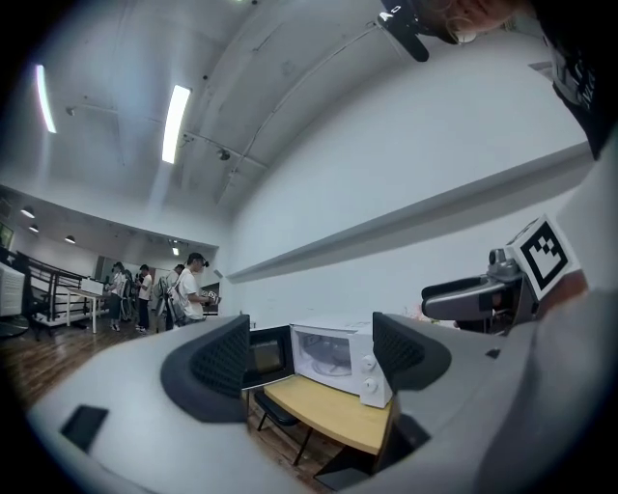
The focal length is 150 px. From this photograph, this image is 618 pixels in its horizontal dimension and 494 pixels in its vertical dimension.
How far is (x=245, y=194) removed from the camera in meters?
2.695

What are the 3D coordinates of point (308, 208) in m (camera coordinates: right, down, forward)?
(-0.023, -0.298, 1.180)

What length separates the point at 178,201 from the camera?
2.327 metres

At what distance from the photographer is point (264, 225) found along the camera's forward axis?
1727 mm

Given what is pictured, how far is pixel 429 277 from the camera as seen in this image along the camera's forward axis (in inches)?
24.71

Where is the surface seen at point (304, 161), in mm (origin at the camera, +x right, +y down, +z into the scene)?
(-69, -867, 1391)

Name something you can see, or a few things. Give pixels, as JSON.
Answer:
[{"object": "glass turntable plate", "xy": [325, 368]}]

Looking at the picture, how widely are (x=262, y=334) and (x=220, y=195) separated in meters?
3.151

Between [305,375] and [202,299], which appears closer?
[305,375]

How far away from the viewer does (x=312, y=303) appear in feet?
3.784

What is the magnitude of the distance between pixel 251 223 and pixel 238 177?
3.225 ft

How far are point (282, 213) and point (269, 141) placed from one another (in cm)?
118.6

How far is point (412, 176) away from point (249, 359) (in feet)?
3.698

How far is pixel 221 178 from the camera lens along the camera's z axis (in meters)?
2.393

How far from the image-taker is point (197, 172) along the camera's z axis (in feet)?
7.079

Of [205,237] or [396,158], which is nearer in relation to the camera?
[396,158]

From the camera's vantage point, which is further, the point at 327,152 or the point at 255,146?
the point at 255,146

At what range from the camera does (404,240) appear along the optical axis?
760 millimetres
